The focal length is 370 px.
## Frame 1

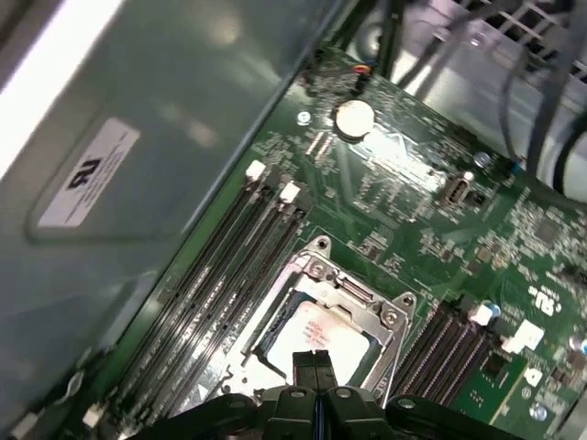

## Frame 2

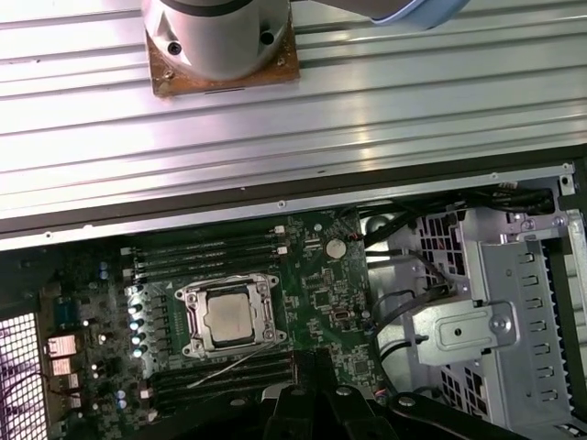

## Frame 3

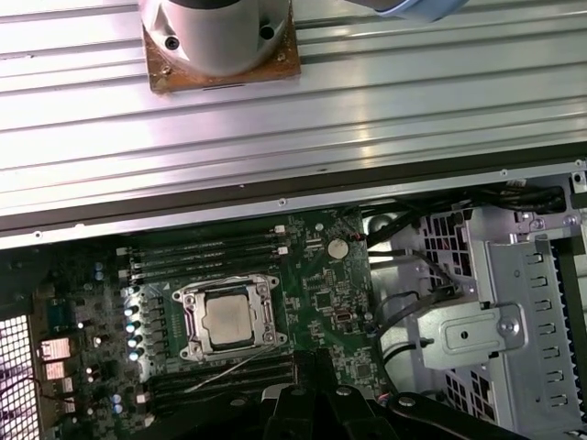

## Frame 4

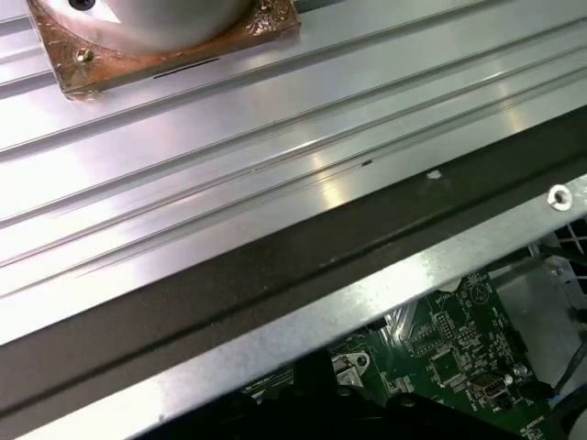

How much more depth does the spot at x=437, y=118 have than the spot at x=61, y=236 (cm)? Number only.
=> 5.0
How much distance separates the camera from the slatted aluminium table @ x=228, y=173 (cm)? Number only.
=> 23.4
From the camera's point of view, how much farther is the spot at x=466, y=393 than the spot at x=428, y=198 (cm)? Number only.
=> 15.1
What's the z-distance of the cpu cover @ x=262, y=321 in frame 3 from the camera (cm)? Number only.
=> 34.6
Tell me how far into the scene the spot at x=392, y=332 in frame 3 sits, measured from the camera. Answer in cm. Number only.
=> 37.3
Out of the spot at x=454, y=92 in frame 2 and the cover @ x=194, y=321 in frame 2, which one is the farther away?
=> spot at x=454, y=92 in frame 2
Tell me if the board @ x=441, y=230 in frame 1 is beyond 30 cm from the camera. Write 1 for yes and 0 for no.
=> 0
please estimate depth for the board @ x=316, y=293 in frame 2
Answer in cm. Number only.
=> 36.8
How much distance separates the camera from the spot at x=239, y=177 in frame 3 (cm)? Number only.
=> 38.6
